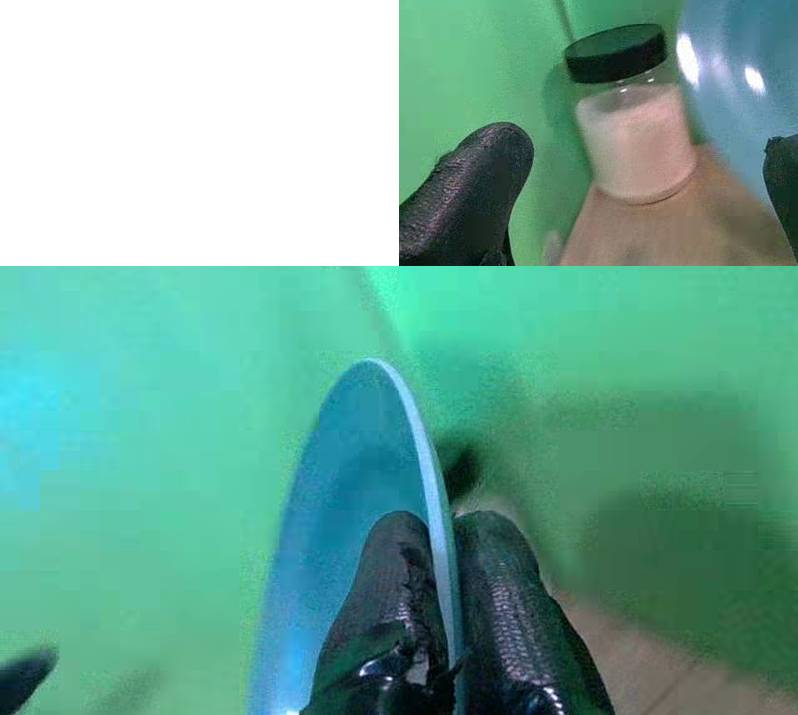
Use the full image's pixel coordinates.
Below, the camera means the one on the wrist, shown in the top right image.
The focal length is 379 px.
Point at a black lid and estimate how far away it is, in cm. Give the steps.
Location: (616, 57)
Edges: (568, 66), (665, 42)
Size in the image = √((665 − 568)² + (66 − 42)²) = 100 px
Physical size ≈ 9.4 cm
Depth = focal length × physical size / size in the image = 379 × 9.4 / 100 = 35.6 cm
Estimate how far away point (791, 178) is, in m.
0.086
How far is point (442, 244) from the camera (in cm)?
6.1
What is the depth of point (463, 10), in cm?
28.6
